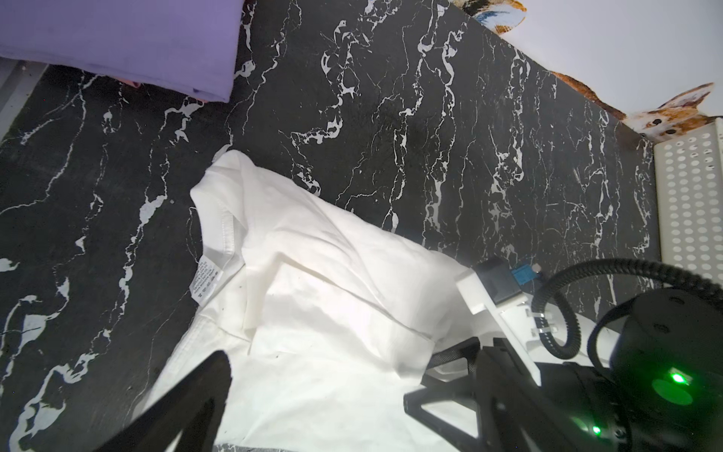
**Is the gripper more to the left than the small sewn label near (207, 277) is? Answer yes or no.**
No.

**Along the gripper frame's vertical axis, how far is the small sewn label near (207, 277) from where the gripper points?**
The gripper should go 4.9 centimeters down.

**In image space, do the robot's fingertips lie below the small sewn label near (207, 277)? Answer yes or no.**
Yes.

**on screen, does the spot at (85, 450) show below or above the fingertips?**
The spot at (85, 450) appears below the fingertips in the picture.

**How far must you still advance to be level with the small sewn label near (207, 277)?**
Roughly 11.0 centimeters ahead of the tips.

